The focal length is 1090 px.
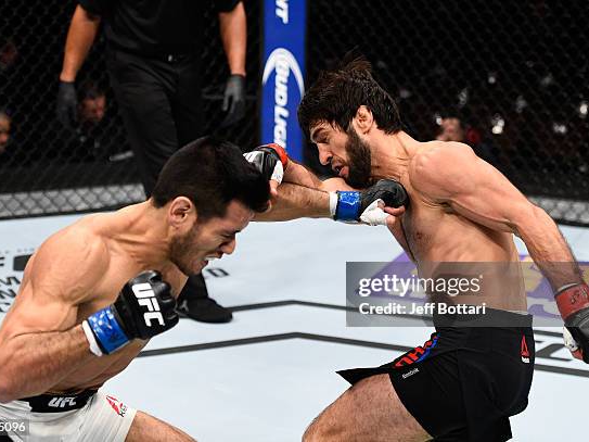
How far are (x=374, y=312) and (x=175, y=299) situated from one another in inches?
84.6

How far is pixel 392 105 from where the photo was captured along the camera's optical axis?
2594 mm

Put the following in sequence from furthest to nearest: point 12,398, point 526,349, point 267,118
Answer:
point 267,118, point 526,349, point 12,398

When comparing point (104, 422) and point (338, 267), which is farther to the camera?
point (338, 267)

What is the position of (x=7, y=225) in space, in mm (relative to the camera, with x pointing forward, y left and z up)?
(5224, 1378, -21)

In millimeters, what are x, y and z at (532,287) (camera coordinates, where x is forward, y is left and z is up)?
(4343, -943, -263)

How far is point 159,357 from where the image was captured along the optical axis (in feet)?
12.1

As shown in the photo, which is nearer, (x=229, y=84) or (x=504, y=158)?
(x=229, y=84)

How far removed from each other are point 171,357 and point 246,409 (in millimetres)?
482

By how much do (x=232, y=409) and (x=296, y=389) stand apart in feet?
0.82

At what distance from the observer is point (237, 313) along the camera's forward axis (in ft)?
13.5

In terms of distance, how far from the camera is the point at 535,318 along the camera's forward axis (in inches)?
159

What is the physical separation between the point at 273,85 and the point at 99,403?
3376 millimetres

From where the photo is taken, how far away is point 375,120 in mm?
2562

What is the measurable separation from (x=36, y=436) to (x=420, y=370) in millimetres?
846

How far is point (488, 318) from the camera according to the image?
245 centimetres

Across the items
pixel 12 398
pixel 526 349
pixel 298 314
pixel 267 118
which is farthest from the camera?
pixel 267 118

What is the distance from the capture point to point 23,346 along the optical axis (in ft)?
6.70

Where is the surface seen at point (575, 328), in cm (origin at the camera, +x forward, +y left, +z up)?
(226, -58, -22)

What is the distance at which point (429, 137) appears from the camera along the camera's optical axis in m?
5.99

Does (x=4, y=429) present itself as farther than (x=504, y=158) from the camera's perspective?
No

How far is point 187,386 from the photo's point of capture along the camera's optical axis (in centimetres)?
346

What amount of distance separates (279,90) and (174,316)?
372 cm
